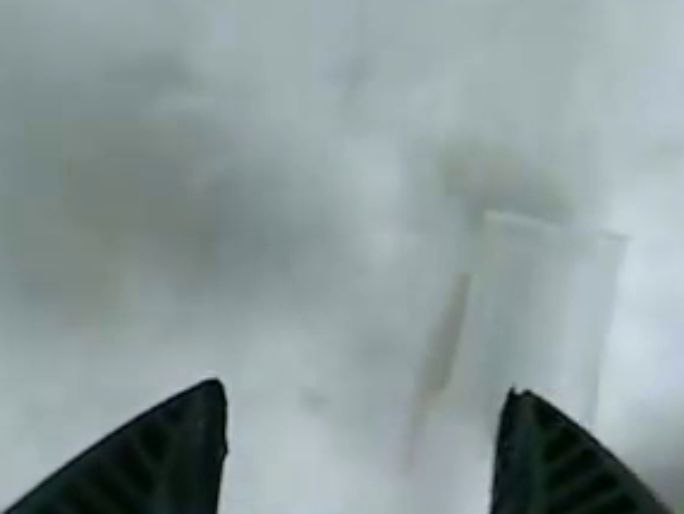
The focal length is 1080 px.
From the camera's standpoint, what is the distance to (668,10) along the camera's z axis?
0.145 m

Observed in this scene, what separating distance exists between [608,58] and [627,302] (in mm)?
33

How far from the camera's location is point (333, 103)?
0.144 metres

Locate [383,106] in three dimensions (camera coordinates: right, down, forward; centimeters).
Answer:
(0.6, -2.0, 14.4)

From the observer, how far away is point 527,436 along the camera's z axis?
0.123 m

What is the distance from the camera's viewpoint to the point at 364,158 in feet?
0.477

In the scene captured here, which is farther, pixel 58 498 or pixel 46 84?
pixel 46 84

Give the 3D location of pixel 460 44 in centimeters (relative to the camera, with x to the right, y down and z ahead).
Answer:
(1.5, -2.8, 14.4)

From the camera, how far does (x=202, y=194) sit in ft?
0.474

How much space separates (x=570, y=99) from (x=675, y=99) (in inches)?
0.56

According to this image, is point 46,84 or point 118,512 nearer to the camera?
point 118,512

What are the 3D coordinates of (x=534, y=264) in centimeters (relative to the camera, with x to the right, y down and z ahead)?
(2.6, 0.1, 14.9)

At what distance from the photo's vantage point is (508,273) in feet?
0.489

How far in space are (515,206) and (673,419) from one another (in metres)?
0.039

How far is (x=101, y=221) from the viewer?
5.67 inches

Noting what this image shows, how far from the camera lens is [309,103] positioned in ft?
0.471

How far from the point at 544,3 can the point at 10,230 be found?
0.250 feet

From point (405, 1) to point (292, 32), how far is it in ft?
0.050

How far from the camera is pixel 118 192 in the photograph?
14.3 centimetres

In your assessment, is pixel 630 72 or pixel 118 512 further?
pixel 630 72
